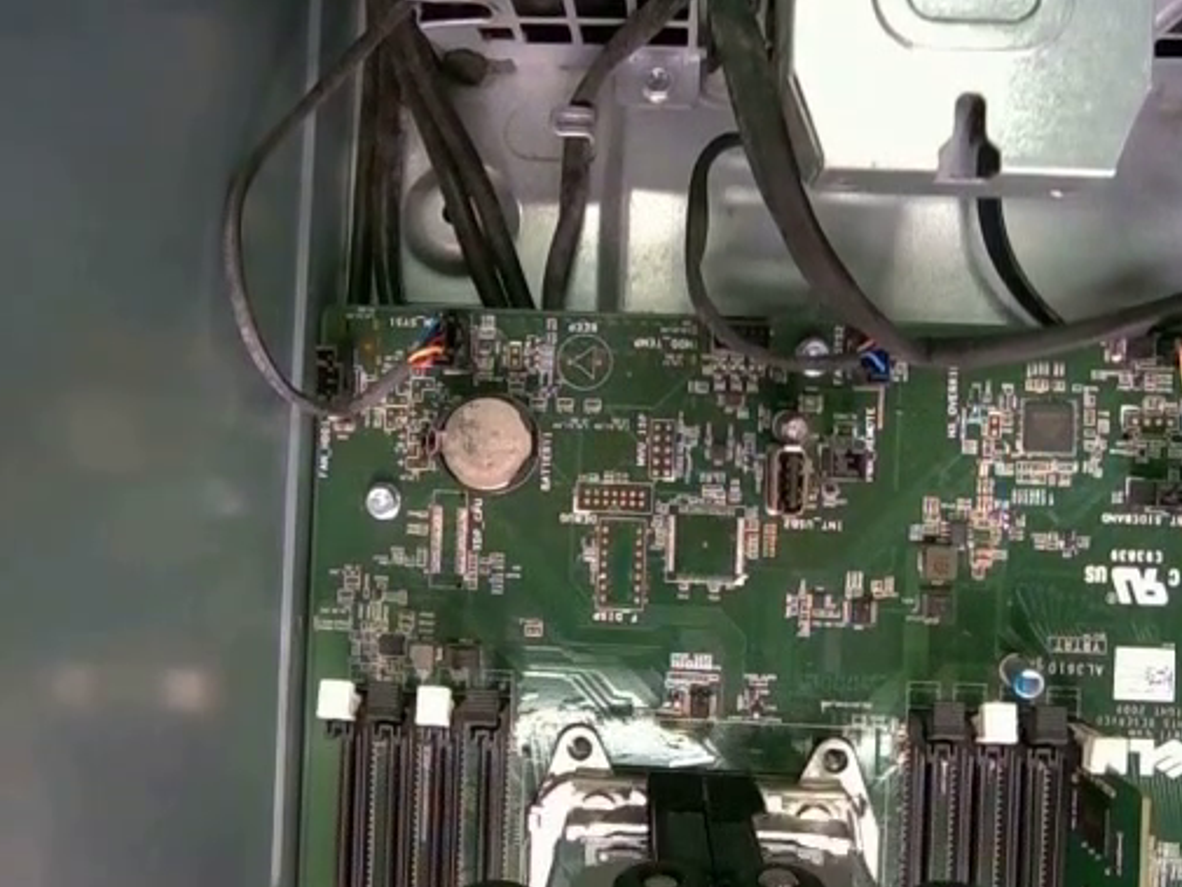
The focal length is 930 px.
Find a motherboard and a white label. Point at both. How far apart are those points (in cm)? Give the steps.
Motherboard: at (1070, 604), depth ≈ 20.1 cm
White label: at (1143, 677), depth ≈ 20.0 cm
Gap across the image ≈ 2.2 cm
Depth gap = 20.1 − 20.0 = 0.1 cm
Total distance = √(gap across the image² + depth gap²) = √(2.2² + 0.1²) = 2.2 cm
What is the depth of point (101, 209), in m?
0.133
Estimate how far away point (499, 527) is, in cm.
20.7
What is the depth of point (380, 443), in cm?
20.9
